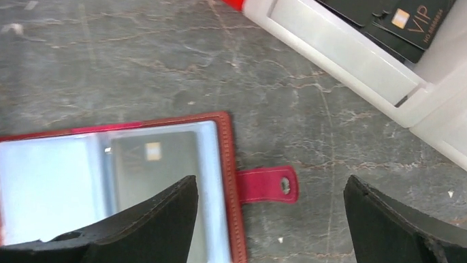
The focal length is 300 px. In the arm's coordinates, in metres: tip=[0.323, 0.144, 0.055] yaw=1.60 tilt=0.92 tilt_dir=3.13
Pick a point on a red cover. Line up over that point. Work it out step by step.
Red cover: at (264, 184)
Where the gripper would land: (268, 175)
Offset right in the image ~ -0.002 m
Offset up in the image ~ -0.006 m
Image right, in the arm's axes = (cos(yaw), sin(yaw)) = (cos(1.60), sin(1.60)) = (-0.029, 1.000)
Image up, in the arm's axes = (-sin(yaw), cos(yaw)) = (-1.000, -0.029)
Move = offset right * image right + offset up * image up = -0.002 * (-0.029, 1.000) + (-0.006) * (-1.000, -0.029) = (0.006, -0.002) m
Target = tip + move = (0.323, 0.144) + (0.006, -0.002) = (0.329, 0.142) m
Distance to move = sqrt(0.006**2 + (-0.002)**2) = 0.006 m
Already lined up (within 0.02 m)? 0.006 < 0.02, so yes
